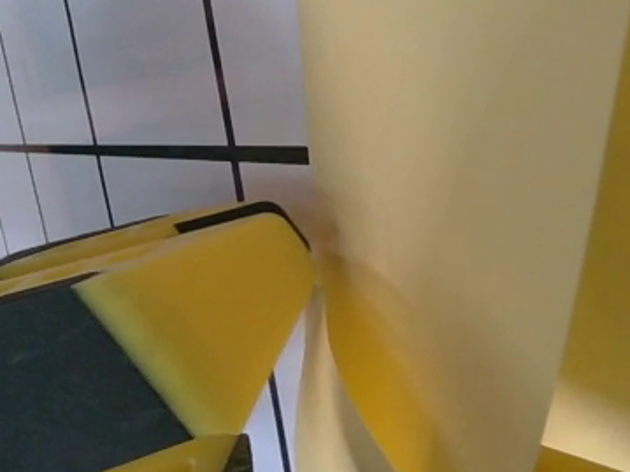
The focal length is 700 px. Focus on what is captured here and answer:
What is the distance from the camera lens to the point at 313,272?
0.424ft

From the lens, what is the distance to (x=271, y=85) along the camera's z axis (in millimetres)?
150

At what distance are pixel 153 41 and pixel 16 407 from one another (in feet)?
0.385

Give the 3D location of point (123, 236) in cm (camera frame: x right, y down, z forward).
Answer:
(-4.0, 0.0, 14.7)

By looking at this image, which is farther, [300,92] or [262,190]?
[262,190]

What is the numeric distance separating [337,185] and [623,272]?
0.053 m

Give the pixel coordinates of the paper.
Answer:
(474,132)

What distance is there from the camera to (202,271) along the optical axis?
115mm

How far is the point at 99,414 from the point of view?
0.346 ft

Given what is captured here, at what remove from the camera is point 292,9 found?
137mm

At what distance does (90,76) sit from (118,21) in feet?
0.117

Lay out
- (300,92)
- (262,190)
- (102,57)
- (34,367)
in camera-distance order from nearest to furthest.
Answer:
(34,367)
(300,92)
(262,190)
(102,57)

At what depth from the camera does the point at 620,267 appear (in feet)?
0.305

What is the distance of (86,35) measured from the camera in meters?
0.230

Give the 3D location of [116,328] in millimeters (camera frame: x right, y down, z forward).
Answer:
(-30, 14, 105)

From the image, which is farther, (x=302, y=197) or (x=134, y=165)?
(x=134, y=165)

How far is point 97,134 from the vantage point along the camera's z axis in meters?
0.246

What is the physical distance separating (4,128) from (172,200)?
19.3 cm
